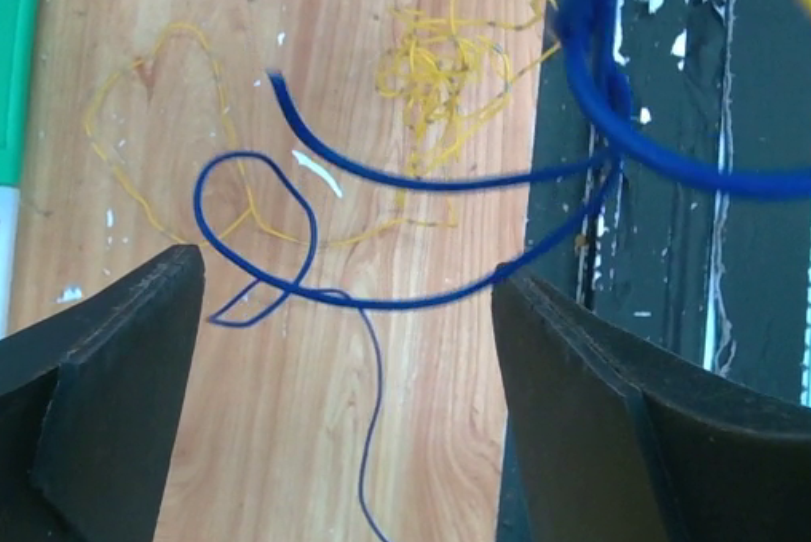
Q1. In this photo, is the small white scrap located at column 300, row 159 on the right or the left side of the gripper?
(a) right
(b) left
A1. b

Q2. Along the gripper's pointing axis, does a displacement of 92mm leave the fingertips short of the plane level with the small white scrap located at column 300, row 159?
(a) Yes
(b) No
A2. a

